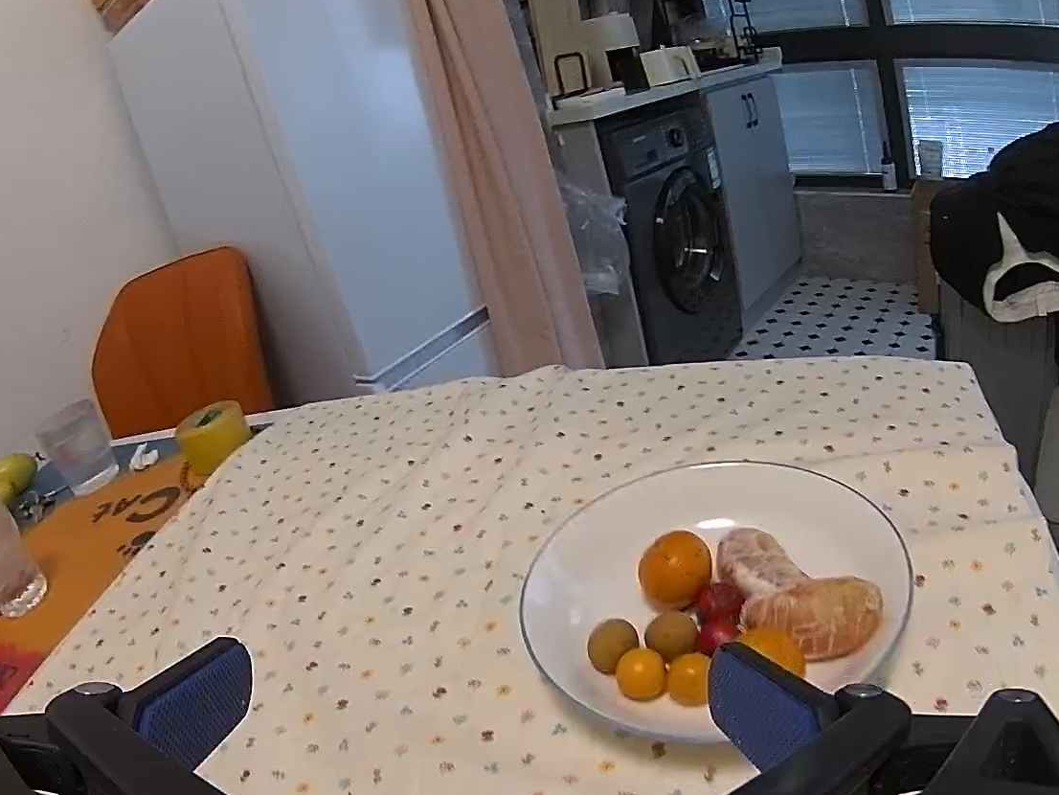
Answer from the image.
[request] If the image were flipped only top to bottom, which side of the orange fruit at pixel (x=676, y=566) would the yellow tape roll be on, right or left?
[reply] Left
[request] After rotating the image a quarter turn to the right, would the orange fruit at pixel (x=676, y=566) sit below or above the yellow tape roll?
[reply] Below
